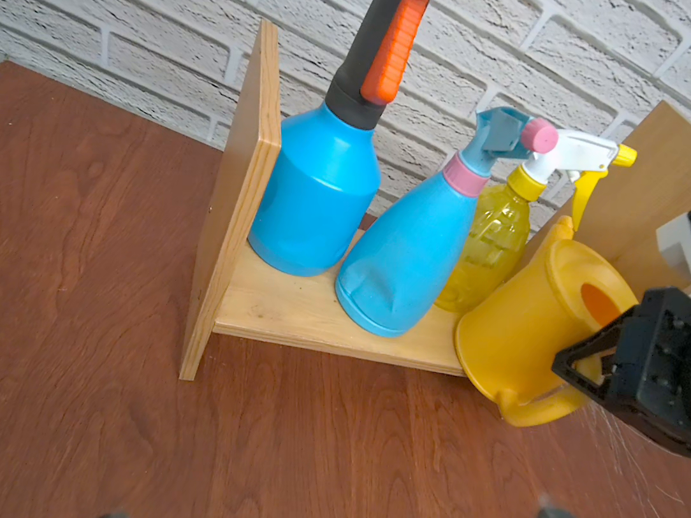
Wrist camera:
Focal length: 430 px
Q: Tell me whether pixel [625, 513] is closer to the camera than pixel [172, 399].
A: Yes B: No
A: B: No
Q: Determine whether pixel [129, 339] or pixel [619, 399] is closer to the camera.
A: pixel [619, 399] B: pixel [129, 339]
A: A: pixel [619, 399]
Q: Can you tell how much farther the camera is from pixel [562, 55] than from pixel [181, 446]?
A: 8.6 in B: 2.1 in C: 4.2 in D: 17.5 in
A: A: 8.6 in
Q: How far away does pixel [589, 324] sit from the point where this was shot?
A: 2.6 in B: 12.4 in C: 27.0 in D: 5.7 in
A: B: 12.4 in
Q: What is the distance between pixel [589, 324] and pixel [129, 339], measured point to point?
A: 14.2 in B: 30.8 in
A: A: 14.2 in
